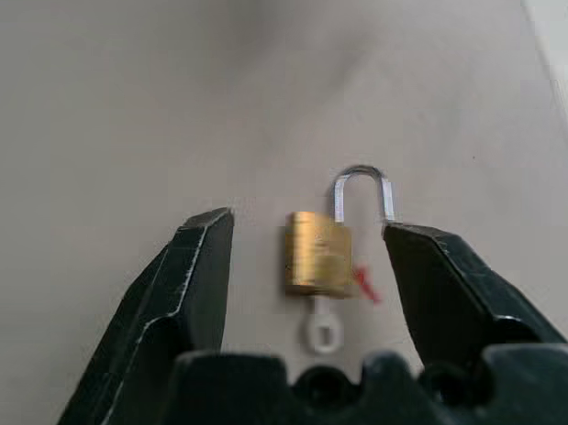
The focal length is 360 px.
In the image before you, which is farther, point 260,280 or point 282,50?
point 282,50

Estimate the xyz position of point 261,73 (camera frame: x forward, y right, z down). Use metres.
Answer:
(0.143, -0.009, -0.055)

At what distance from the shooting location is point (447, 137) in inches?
7.29

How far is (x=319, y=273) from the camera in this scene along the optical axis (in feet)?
0.371

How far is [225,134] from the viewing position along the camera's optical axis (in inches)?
4.85

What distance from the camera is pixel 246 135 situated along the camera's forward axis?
0.418 feet

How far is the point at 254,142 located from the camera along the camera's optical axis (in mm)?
128

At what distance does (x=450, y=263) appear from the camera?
0.070m

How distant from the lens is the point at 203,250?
2.92 inches

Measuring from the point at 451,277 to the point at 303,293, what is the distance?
0.055 meters

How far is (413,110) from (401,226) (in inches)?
4.21

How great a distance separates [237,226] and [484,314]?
0.074 metres

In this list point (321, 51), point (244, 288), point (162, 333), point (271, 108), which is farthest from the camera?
point (321, 51)

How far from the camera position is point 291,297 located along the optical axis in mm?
115

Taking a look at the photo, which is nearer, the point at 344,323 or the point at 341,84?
the point at 344,323

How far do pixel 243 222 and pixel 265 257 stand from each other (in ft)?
0.044

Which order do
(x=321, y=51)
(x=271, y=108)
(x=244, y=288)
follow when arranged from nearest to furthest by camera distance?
(x=244, y=288) < (x=271, y=108) < (x=321, y=51)

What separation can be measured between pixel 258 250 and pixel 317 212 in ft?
0.092

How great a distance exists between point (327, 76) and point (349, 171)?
0.048 metres

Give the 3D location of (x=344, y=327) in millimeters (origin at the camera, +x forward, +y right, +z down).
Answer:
(118, 20, 37)

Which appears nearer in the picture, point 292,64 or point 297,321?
point 297,321

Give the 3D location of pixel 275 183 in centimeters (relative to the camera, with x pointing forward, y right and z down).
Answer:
(12.5, -0.3, -1.0)

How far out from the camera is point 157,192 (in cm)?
10.4
